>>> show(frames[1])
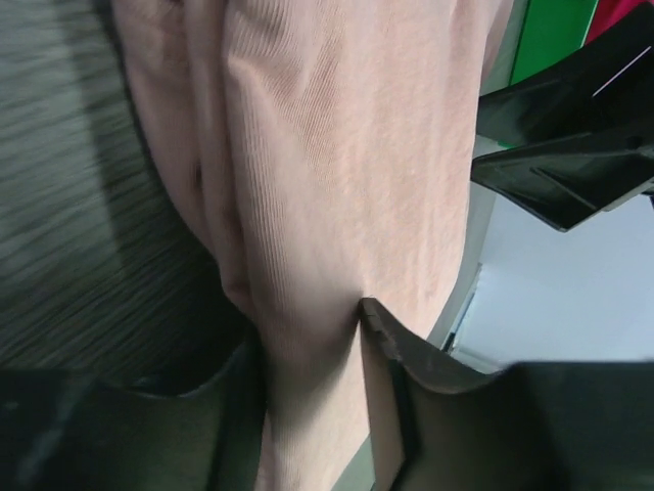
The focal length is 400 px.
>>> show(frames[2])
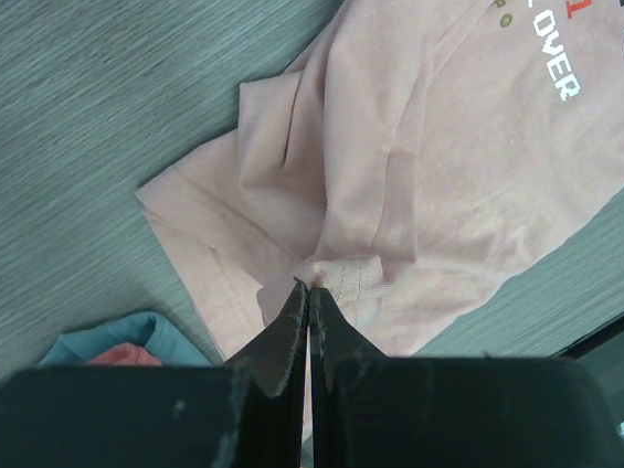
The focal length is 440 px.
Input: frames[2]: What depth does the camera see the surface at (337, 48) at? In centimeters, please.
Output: 20.7
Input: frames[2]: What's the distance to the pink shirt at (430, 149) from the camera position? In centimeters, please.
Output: 26.6
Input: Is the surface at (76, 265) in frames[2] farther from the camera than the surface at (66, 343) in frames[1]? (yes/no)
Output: yes
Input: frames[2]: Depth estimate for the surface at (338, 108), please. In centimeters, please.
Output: 21.2
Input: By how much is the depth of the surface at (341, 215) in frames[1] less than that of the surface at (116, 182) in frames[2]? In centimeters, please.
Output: 12.2
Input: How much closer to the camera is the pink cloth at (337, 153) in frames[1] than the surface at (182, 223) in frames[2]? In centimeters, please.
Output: 14.5
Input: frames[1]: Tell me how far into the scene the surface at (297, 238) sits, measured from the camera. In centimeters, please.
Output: 9.8
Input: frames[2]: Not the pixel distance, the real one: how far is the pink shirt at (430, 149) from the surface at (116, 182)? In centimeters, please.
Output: 18.4
